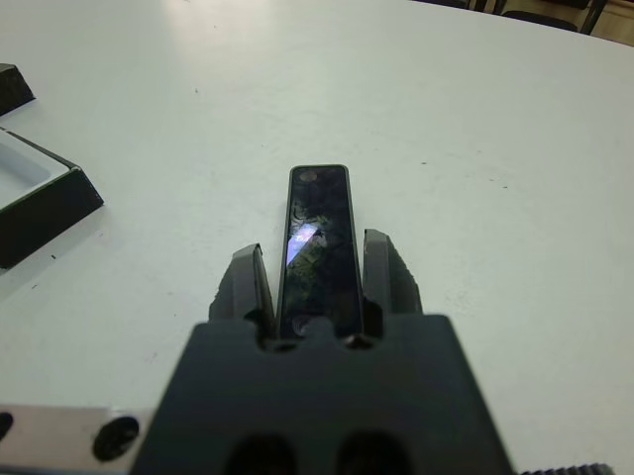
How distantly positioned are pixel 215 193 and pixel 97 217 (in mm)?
65

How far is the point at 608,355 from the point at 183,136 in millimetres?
281

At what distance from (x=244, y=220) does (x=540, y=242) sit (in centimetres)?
16.7

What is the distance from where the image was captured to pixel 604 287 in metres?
0.147

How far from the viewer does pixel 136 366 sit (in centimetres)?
11.7

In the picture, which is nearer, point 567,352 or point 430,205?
point 567,352

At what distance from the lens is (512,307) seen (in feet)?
0.456

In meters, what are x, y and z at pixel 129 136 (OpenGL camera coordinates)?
(-0.146, 0.087, -0.215)

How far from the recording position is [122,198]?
6.88 inches

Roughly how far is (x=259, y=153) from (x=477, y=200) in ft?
0.488

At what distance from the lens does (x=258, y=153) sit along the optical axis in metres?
0.206

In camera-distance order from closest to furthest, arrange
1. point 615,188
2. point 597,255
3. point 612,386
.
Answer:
point 612,386
point 597,255
point 615,188

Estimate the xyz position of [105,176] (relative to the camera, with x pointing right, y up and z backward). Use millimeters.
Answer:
(-142, 49, -187)

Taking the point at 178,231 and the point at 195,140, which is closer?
the point at 178,231

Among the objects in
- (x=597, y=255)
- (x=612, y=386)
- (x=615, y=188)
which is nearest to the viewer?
(x=612, y=386)

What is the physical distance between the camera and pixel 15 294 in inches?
5.26

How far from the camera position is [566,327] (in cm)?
13.4

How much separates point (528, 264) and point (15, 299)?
0.828ft

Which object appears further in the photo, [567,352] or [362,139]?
[362,139]

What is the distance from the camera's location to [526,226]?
17.1 cm

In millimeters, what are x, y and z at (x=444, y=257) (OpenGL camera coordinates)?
(62, -2, -155)

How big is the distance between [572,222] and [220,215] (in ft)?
0.684

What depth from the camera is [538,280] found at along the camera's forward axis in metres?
0.148
